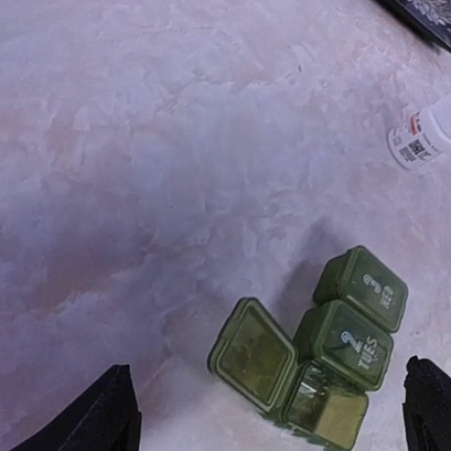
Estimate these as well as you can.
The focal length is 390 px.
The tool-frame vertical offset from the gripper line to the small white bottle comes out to 0.025 meters up.
